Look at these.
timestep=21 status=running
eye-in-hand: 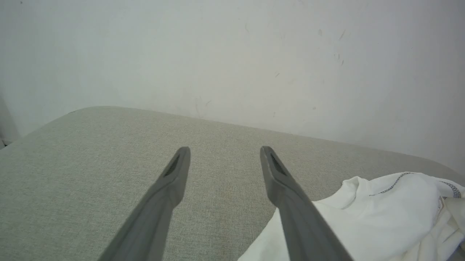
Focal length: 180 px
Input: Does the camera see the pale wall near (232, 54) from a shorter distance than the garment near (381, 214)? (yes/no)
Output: no
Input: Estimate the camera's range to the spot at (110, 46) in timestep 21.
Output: 0.523 m
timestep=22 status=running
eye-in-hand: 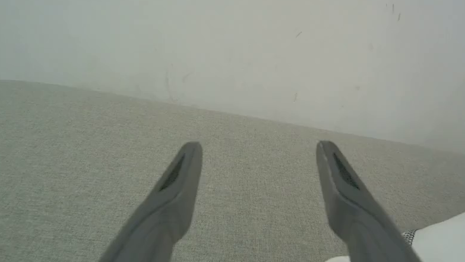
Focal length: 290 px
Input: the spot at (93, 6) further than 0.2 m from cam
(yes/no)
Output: yes
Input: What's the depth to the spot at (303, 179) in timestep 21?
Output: 0.287 m
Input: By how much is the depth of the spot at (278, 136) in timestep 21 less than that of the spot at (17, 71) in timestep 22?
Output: 0.185 m
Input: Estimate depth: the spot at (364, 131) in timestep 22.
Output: 0.640 m
